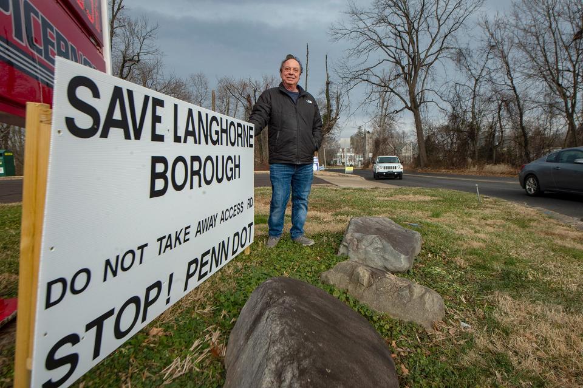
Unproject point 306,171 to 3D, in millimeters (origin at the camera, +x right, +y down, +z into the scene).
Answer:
(171, -248, 3326)

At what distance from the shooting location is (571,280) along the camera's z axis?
2.71 meters

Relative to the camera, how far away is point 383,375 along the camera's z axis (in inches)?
54.9

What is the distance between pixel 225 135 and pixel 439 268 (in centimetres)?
245

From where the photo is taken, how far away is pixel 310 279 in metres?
2.47

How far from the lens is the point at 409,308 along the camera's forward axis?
2.12 m

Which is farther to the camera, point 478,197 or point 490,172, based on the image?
point 490,172

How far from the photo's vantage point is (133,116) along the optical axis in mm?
1343

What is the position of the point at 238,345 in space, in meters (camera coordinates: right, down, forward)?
(-0.27, 0.76, 1.51)

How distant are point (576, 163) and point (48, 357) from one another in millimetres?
10725

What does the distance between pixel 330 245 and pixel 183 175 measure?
2123 millimetres

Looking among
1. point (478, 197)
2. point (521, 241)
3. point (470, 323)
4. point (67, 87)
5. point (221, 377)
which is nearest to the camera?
point (67, 87)

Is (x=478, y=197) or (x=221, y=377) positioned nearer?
(x=221, y=377)

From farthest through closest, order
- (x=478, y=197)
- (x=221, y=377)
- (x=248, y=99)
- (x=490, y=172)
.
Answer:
(x=248, y=99)
(x=490, y=172)
(x=478, y=197)
(x=221, y=377)

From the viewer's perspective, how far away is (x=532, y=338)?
1.88 meters

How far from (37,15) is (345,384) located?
2488 millimetres

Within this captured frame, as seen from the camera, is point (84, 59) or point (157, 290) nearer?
point (157, 290)

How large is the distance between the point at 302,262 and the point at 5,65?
94.2 inches

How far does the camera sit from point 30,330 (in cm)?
100

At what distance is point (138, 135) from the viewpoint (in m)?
1.36

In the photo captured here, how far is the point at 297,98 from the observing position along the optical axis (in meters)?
3.22

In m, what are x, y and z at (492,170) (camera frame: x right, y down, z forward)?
(15.10, -1.78, 22.58)

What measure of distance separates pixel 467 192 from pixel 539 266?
7.45 m
